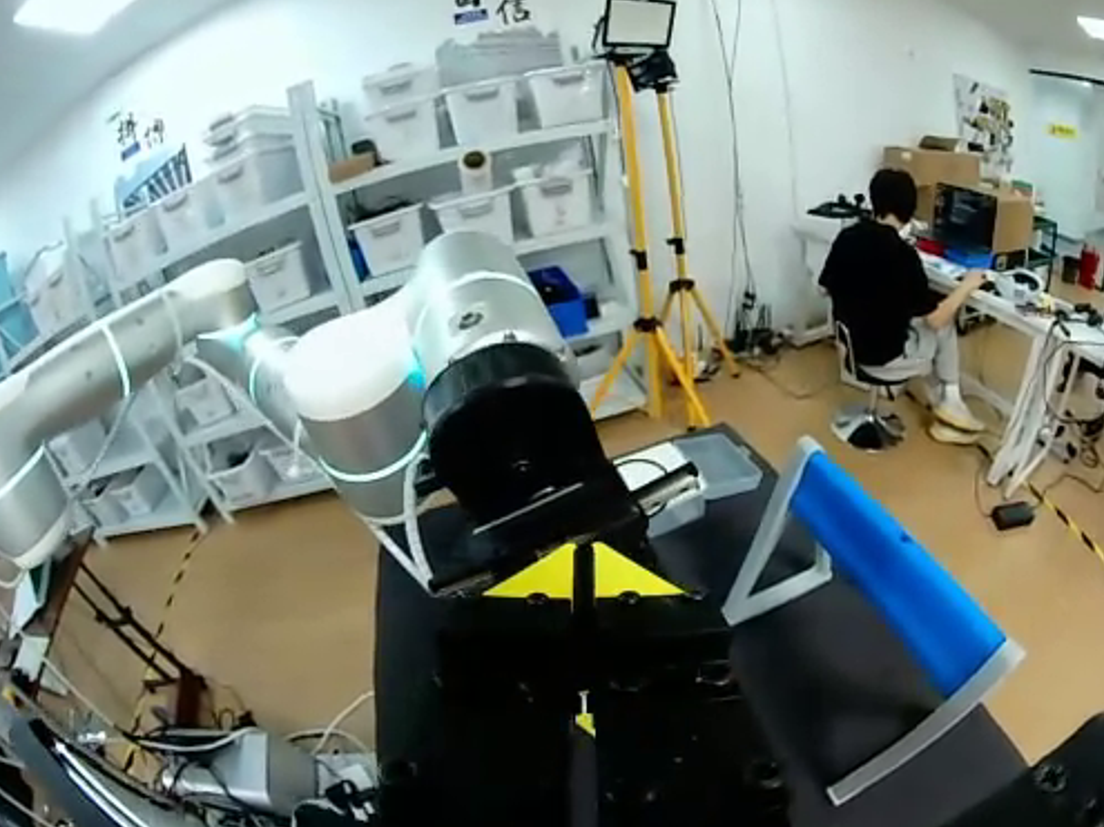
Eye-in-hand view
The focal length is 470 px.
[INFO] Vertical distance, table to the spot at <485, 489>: 42.9 centimetres.
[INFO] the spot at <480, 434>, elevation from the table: 45.7 centimetres.
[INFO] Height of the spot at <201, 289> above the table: 51.1 centimetres.
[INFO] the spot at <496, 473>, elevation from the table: 43.6 centimetres.
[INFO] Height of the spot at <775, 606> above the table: 0.0 centimetres.
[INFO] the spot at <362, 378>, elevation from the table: 43.1 centimetres.
